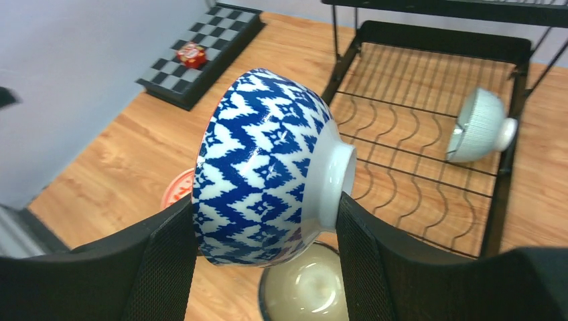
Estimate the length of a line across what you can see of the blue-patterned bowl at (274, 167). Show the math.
True size ≈ 6.4 cm
Edges: (200, 150), (338, 206)
Size in pixels = √((338 - 200)² + (206 - 150)²) = 149 px
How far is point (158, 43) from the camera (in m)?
0.75
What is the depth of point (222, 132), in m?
0.11
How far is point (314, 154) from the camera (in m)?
0.12
